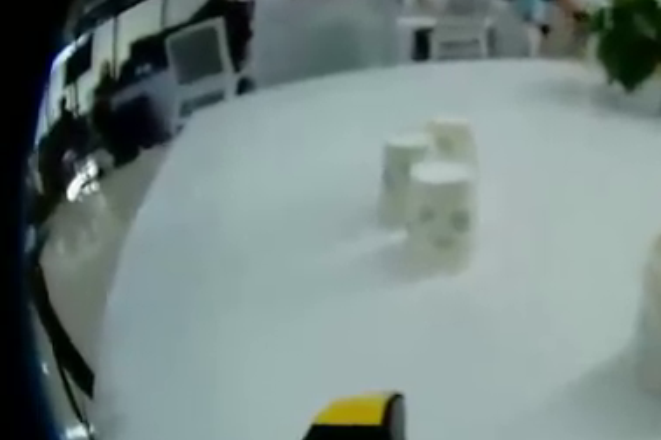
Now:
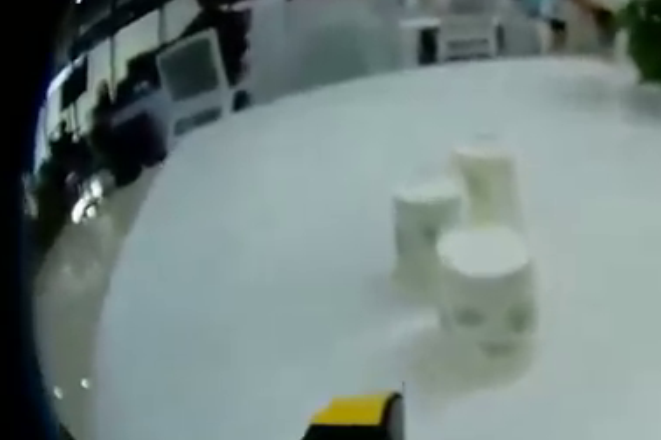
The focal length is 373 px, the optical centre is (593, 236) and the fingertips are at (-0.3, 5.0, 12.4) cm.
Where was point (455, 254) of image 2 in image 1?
[421, 172]
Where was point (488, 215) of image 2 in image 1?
[450, 159]
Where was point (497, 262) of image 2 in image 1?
[447, 177]
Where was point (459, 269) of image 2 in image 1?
[422, 179]
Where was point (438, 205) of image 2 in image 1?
[414, 149]
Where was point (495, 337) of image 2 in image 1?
[441, 231]
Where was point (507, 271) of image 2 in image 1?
[452, 181]
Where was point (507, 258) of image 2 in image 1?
[454, 175]
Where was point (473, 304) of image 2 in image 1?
[428, 204]
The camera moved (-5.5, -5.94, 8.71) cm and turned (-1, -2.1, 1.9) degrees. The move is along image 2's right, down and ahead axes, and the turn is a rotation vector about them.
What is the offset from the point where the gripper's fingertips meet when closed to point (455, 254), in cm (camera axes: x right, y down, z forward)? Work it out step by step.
Same point in image 1: (421, 172)
Lens distortion: too large to triangulate
Estimated depth ~ 18.3 cm
Right of the camera ~ -7.1 cm
Down from the camera ~ 0.9 cm
Offset = (right, down, depth) - fingertips = (-7.1, 0.9, 18.3) - (-0.3, 5.0, 12.4) = (-6.8, -4.1, 5.9) cm
Would closing now pinch that exact spot? no
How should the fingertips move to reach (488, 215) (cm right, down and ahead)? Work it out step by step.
Same point in image 1: (450, 159)
Lens distortion: too large to triangulate
Estimated depth ~ 29.8 cm
Right of the camera ~ -8.6 cm
Down from the camera ~ -1.7 cm
Offset = (right, down, depth) - fingertips = (-8.6, -1.7, 29.8) - (-0.3, 5.0, 12.4) = (-8.3, -6.7, 17.4) cm
Would closing now pinch that exact spot? no
